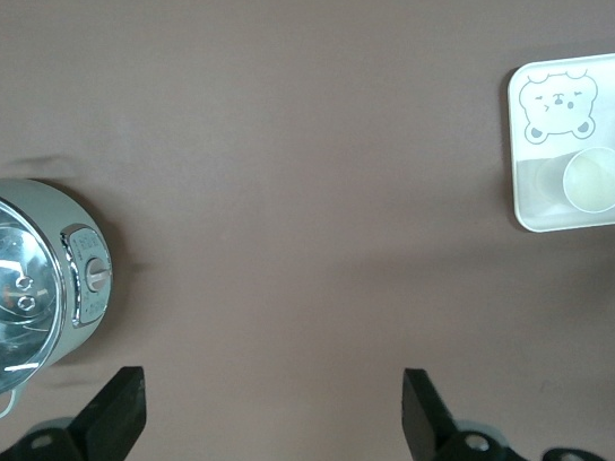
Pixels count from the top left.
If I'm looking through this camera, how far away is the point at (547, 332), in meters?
approx. 0.617 meters
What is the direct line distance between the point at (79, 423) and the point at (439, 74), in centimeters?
approx. 57.5 centimeters
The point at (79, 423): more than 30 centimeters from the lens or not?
no
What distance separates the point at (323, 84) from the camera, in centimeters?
approx. 57.4 centimeters
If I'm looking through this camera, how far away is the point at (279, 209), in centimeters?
approx. 59.4 centimeters
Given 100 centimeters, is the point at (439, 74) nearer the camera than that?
yes
